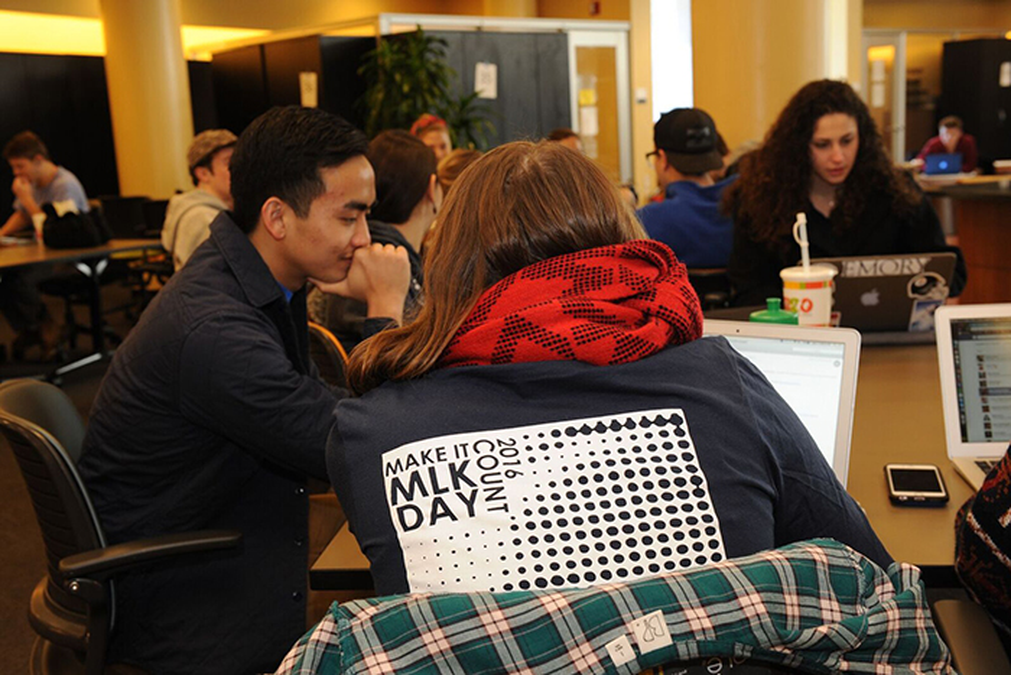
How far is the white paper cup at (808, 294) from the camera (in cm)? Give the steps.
Edges: (813, 263), (813, 326)
Actual size parallel to the image plane ≈ 12.1 cm
Size in pixels = 326 − 263 = 63 px
Focal length ≈ 950 px
Distance = focal length × actual size / size in pixels = 950 × 12.1 / 63 = 182.5 cm
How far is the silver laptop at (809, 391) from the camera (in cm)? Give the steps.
Edges: (842, 328), (843, 485)
Actual size parallel to the image plane ≈ 23.6 cm
Size in pixels = √((843 − 842)² + (485 − 328)²) = 157 px
Distance = focal length × actual size / size in pixels = 950 × 23.6 / 157 = 142.8 cm
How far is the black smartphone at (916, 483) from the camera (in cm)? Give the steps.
Edges: (887, 484), (945, 486)
Actual size parallel to the image plane ≈ 8.9 cm
Size in pixels = √((945 − 887)² + (486 − 484)²) = 58 px
Distance = focal length × actual size / size in pixels = 950 × 8.9 / 58 = 145.8 cm
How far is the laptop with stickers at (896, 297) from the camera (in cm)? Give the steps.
Edges: (821, 262), (954, 254)
Actual size parallel to the image plane ≈ 30.9 cm
Size in pixels = √((954 − 821)² + (262 − 254)²) = 133 px
Distance = focal length × actual size / size in pixels = 950 × 30.9 / 133 = 220.7 cm
